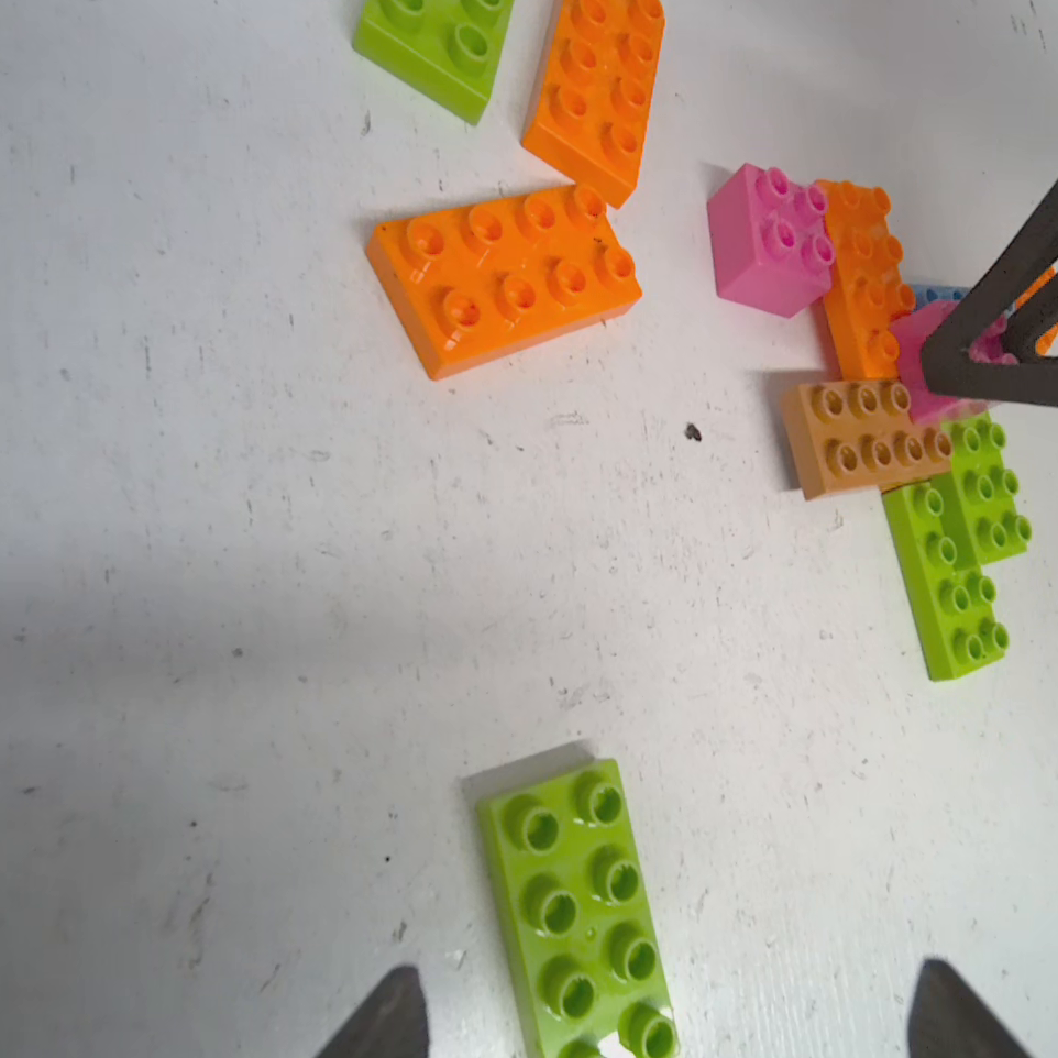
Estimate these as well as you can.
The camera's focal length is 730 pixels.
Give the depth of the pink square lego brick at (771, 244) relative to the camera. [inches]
8.6in.
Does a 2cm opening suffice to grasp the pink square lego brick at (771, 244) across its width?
Nope.
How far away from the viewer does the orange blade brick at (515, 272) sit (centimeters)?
18.0cm.
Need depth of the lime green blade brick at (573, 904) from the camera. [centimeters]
15.4cm.
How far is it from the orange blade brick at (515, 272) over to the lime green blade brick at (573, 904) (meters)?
0.136m.
